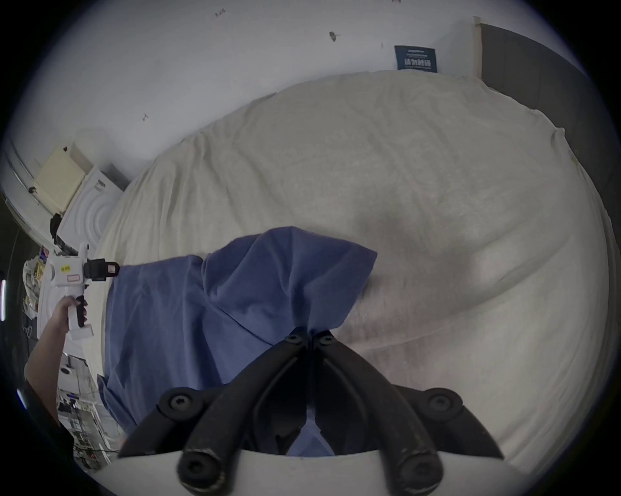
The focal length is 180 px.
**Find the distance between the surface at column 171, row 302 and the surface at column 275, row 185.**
They're about 8.1 inches apart.

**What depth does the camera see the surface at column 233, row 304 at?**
5.9 inches or so.

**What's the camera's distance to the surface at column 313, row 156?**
It's roughly 9.2 inches from the lens.

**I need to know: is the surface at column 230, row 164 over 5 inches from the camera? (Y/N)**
Y

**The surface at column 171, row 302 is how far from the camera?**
The camera is 7.4 inches from the surface at column 171, row 302.

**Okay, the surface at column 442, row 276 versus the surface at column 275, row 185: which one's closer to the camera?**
The nearer one is the surface at column 442, row 276.

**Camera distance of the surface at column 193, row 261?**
I'd estimate 7.9 inches.

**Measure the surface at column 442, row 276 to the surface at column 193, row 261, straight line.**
roughly 10.4 inches

